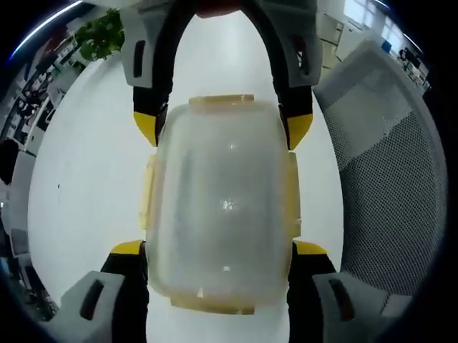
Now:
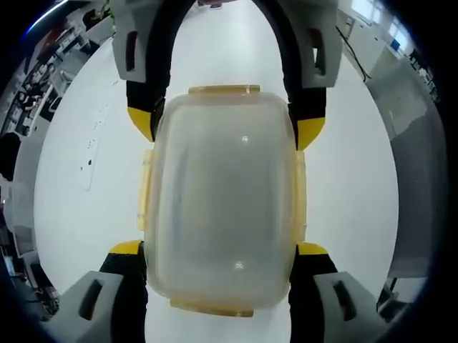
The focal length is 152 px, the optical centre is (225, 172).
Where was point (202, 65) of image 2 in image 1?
[126, 107]
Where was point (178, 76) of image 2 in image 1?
[110, 119]
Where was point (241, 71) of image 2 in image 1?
hidden
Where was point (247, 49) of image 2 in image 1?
hidden
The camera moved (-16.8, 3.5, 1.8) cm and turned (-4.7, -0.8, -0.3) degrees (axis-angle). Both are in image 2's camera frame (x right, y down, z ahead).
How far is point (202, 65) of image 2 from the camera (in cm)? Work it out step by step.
Same point in image 1: (126, 107)
Lens distortion: too large to triangulate
Estimated depth ≈ 22.9 cm
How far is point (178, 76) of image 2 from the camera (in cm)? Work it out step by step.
Same point in image 1: (110, 119)
Lens distortion: too large to triangulate
Estimated depth ≈ 22.8 cm
